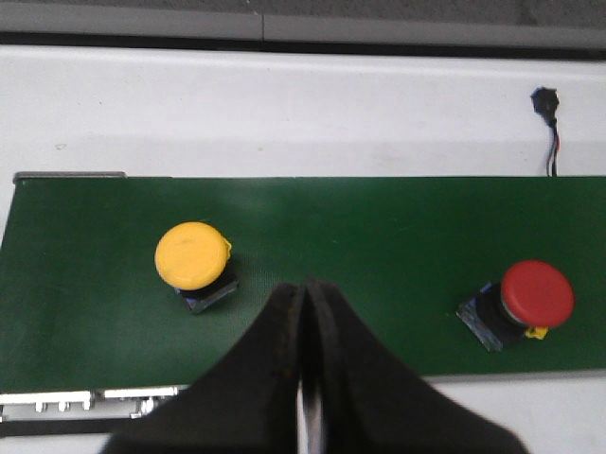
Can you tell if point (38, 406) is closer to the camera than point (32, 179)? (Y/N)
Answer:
Y
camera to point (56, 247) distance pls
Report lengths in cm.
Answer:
32.0 centimeters
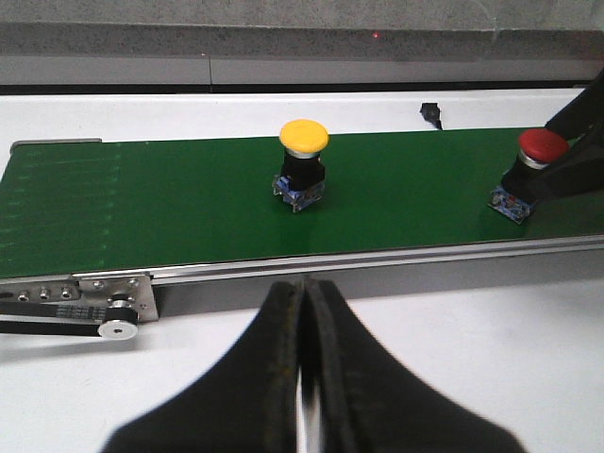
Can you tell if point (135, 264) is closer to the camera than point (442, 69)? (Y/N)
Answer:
Y
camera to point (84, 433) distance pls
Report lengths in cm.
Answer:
33.0 centimeters
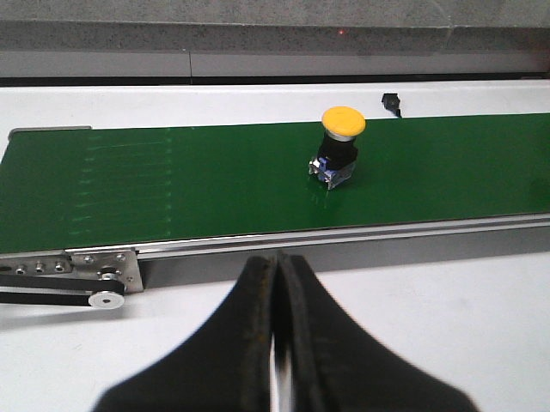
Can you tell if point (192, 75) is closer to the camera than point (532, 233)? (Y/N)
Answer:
N
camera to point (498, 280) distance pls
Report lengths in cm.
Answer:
43.2 centimeters
